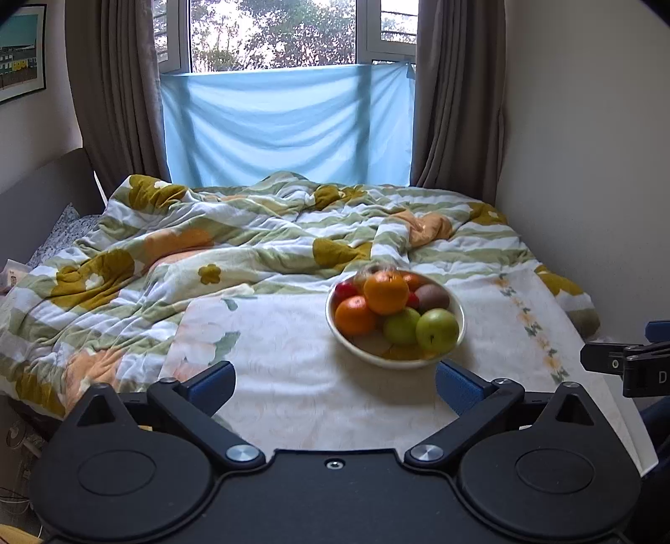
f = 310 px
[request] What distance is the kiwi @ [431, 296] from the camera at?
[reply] 17.1 inches
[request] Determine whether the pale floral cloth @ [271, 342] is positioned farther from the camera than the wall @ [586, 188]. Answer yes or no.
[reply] no
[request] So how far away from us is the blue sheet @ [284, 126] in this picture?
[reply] 55.3 inches
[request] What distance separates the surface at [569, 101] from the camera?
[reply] 28.1 inches
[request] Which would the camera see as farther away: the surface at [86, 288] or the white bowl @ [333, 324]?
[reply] the surface at [86, 288]
